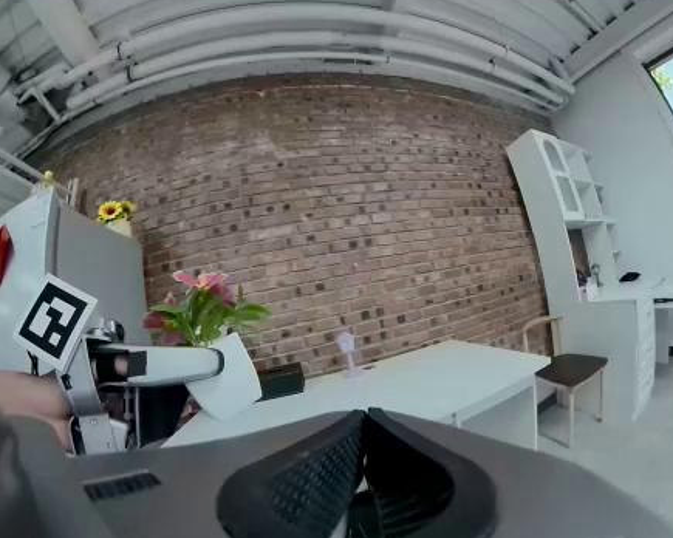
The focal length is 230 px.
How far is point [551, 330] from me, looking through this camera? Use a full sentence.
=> Relative to the camera, point [551, 330] sits at a depth of 1228 millimetres.
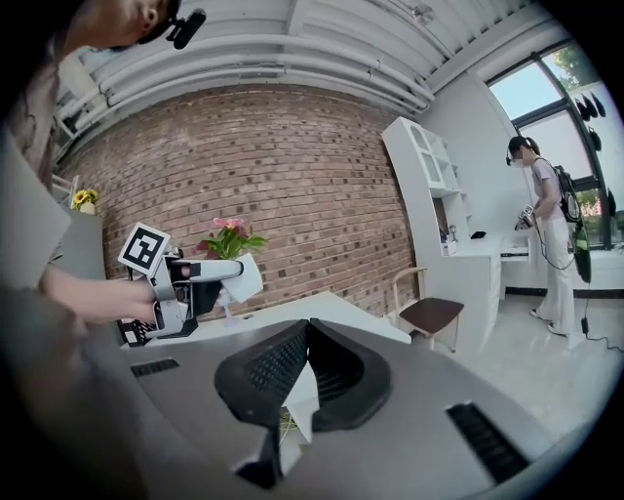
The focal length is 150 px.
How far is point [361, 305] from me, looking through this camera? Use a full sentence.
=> Relative to the camera, point [361, 305] sits at a depth of 992 millimetres.
